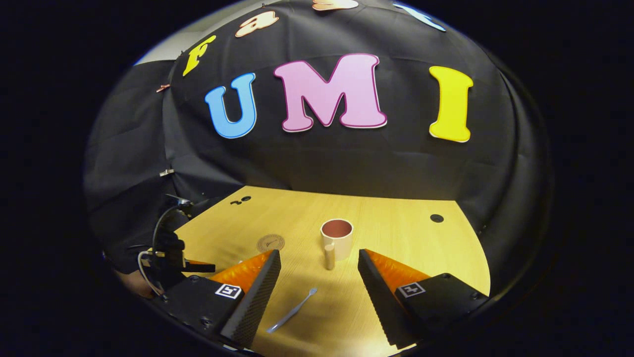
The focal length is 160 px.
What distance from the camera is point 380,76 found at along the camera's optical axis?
34.5 cm

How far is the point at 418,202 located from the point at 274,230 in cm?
54.9

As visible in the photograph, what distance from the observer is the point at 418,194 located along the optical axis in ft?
1.77

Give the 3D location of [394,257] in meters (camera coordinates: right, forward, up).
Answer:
(0.193, 0.328, -0.213)

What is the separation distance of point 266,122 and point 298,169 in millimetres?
250

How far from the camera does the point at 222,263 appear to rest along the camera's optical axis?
35.8 cm

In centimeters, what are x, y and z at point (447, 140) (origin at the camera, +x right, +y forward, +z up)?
(42.8, 37.8, 16.2)

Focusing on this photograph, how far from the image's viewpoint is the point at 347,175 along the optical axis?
0.59 m

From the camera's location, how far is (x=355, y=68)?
349 mm

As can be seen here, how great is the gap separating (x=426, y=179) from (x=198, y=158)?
1.16 m

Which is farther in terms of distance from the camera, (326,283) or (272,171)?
(272,171)

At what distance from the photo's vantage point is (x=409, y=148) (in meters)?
0.45

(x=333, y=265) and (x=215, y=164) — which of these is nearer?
(x=333, y=265)

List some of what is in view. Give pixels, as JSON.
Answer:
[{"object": "toothbrush", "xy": [292, 311]}]

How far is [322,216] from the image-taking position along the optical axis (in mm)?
551

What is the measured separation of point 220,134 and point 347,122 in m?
0.57

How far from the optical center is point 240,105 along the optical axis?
0.51m

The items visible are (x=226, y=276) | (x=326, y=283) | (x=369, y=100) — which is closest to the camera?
(x=226, y=276)
